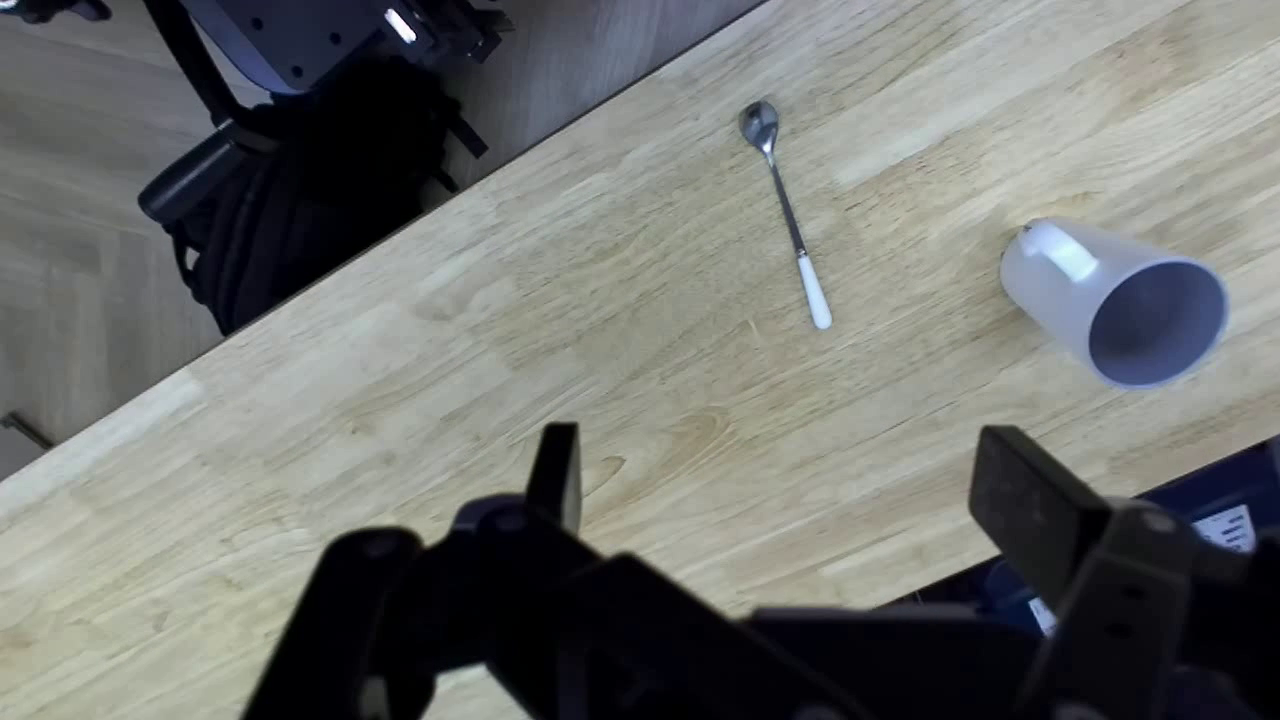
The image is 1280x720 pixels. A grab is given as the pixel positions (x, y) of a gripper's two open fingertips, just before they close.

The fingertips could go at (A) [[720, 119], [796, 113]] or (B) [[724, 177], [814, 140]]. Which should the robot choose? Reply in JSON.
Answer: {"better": "A", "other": "misses"}

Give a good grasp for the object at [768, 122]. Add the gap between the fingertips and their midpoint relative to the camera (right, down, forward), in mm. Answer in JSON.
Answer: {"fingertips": [[736, 150], [781, 90]], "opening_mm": 48, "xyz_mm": [78, -166, 499]}

